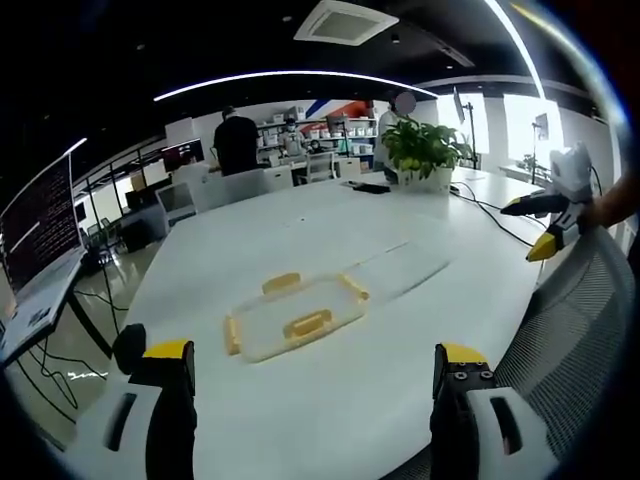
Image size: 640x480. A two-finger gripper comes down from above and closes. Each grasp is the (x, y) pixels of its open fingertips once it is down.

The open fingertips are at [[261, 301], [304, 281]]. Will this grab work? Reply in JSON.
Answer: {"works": true}

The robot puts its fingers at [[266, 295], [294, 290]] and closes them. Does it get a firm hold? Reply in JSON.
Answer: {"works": false, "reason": "too_narrow"}

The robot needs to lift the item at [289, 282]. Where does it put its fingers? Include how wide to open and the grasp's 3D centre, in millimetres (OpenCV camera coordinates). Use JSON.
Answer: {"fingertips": [[259, 298], [307, 285]], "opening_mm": 77, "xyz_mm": [-50, 68, 315]}

